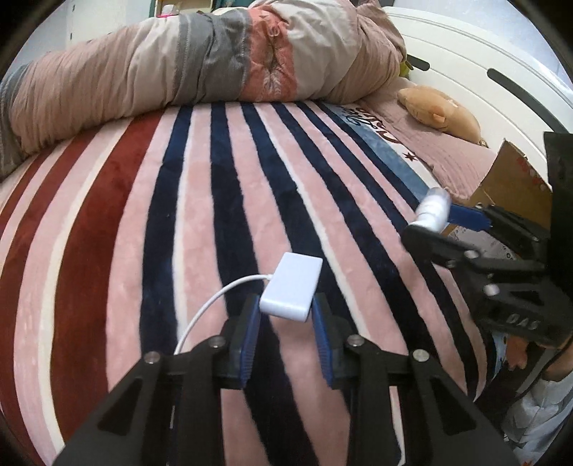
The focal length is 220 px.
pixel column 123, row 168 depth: 9 in.
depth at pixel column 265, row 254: 8 in.
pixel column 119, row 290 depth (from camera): 6 in.
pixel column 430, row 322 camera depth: 7 in.
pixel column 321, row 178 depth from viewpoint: 11 in.
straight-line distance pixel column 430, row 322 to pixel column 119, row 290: 11 in.
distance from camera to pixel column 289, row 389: 5 in.
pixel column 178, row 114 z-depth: 14 in.
